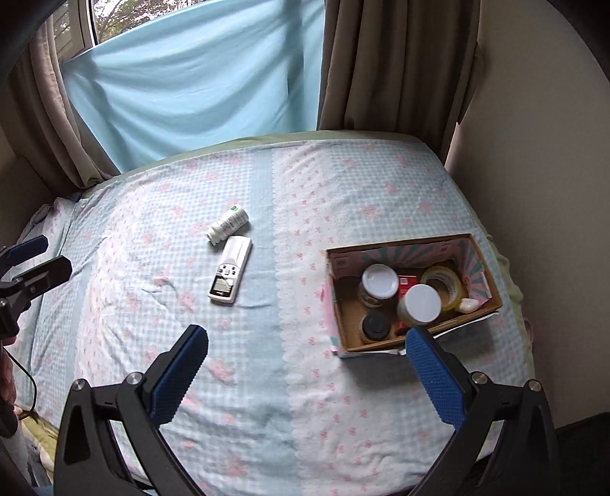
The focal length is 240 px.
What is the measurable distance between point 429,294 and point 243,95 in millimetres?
1003

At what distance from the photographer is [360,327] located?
1.307 feet

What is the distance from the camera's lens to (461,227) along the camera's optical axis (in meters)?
0.528

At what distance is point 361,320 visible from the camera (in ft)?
1.276

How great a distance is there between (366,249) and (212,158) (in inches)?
24.00

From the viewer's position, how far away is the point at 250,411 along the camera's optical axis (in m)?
0.340

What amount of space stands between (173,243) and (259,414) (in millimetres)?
451

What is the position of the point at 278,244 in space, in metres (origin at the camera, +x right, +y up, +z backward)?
(-0.062, 0.036, -0.525)

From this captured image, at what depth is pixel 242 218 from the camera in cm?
52.8

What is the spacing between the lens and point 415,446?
28.3 centimetres

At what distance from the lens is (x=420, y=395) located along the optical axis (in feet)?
1.103

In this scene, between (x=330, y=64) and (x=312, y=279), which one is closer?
(x=312, y=279)

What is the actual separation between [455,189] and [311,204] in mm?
459

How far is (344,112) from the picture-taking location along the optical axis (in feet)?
2.495

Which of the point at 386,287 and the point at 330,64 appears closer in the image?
the point at 386,287

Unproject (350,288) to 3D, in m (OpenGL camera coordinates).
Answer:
(0.090, -0.055, -0.458)

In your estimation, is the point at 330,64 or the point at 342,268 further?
the point at 330,64
